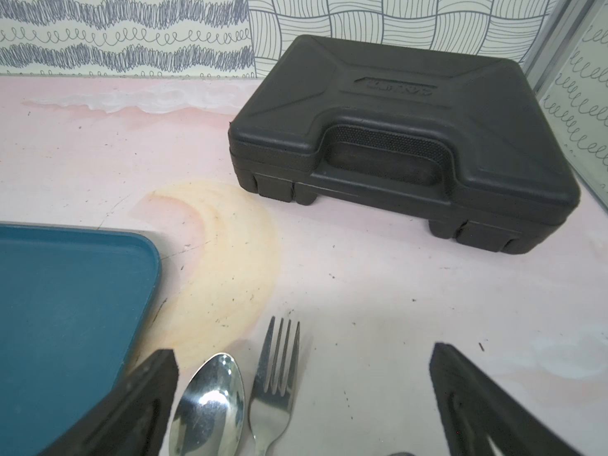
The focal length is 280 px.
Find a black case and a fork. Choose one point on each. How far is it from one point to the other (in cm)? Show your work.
Black case: pixel (402, 132), depth ≈ 20.9 cm
Fork: pixel (276, 372), depth ≈ 15.6 cm
Offset in the image plane ≈ 16.5 cm
Depth offset = 20.9 − 15.6 = 5.3 cm
Total distance = √(offset in the image plane² + depth offset²) = √(16.5² + 5.3²) = 17.3 cm
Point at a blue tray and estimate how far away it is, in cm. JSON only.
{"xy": [36, 304], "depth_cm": 18.2}
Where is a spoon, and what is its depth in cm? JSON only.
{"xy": [207, 402], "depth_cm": 13.5}
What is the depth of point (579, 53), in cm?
35.8
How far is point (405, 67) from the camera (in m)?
0.263
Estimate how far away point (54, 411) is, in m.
0.145
